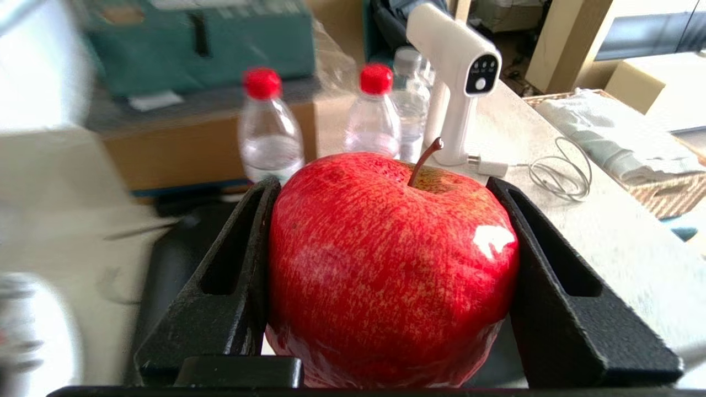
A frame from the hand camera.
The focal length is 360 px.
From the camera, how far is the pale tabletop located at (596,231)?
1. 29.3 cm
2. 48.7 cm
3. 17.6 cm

2.

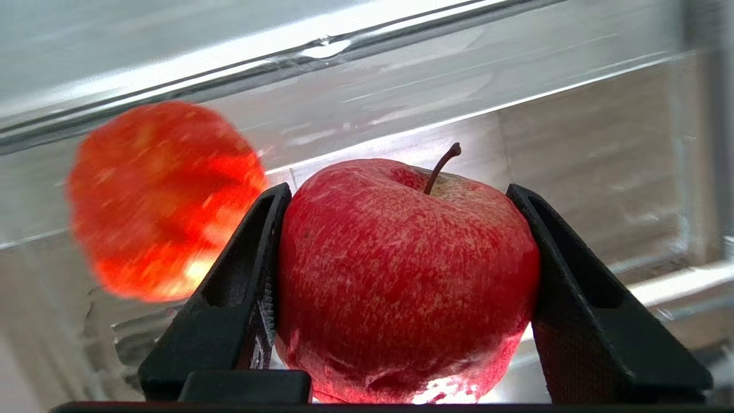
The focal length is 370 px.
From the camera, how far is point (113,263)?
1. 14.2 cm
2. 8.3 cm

1.

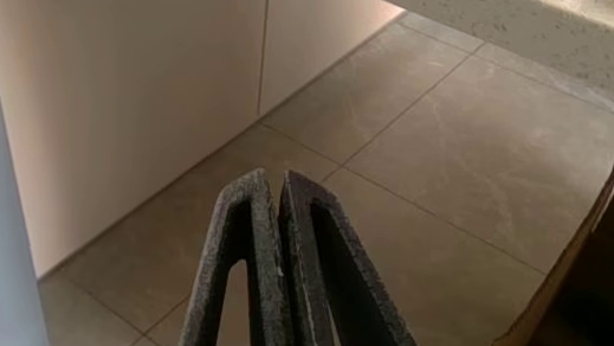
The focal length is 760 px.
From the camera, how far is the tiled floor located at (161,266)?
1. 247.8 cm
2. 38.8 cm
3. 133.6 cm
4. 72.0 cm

3.

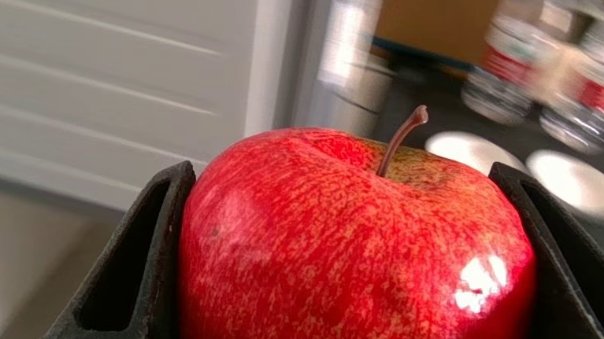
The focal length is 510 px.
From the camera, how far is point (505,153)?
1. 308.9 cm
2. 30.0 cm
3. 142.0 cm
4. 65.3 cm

4.

